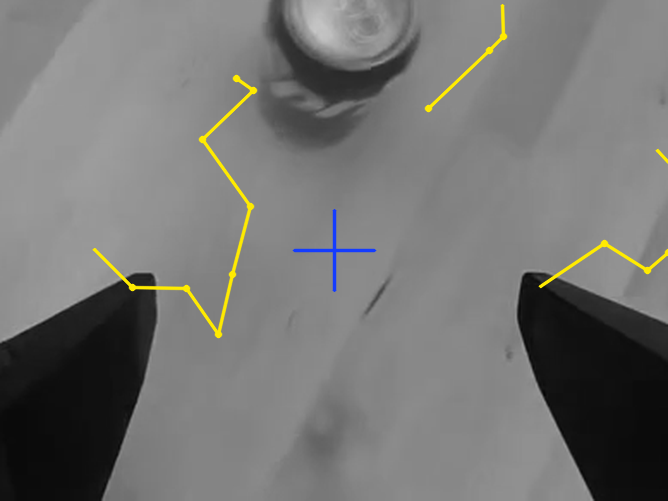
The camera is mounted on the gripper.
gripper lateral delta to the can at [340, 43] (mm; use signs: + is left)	-14
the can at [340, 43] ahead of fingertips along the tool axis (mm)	131
